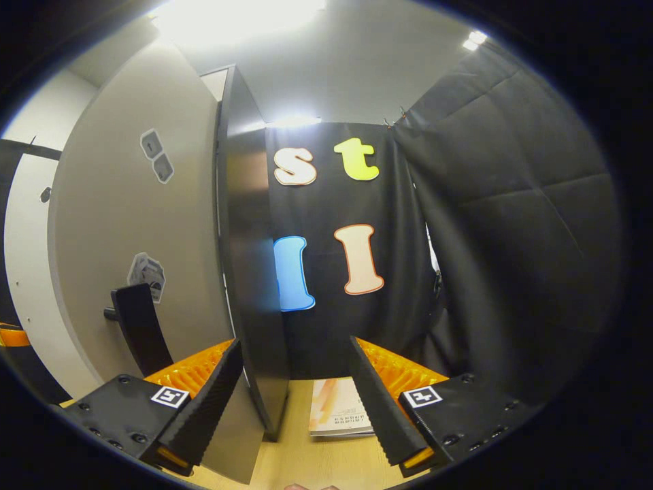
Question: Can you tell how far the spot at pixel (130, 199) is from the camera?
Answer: roughly 11.3 cm

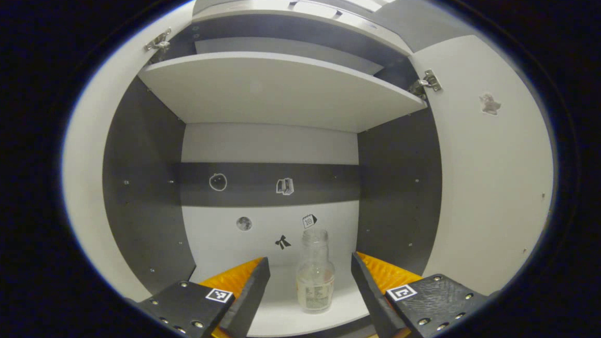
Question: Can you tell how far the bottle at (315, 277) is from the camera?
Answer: roughly 20.1 cm

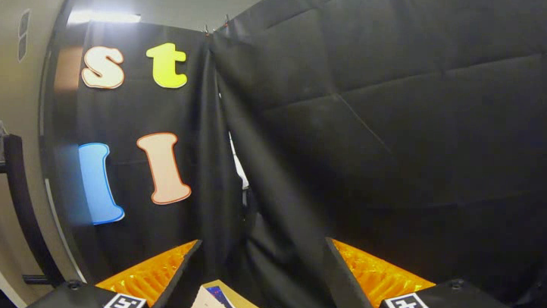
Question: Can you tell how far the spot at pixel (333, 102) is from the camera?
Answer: roughly 63.9 cm

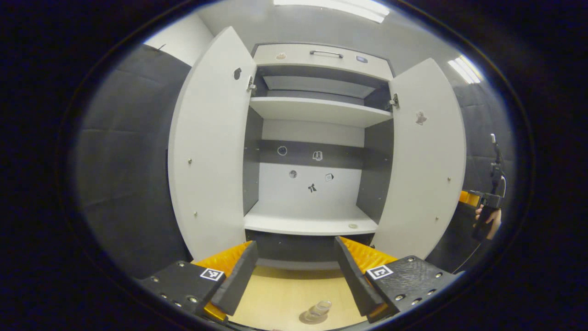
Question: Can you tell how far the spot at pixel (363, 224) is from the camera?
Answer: roughly 47.5 cm

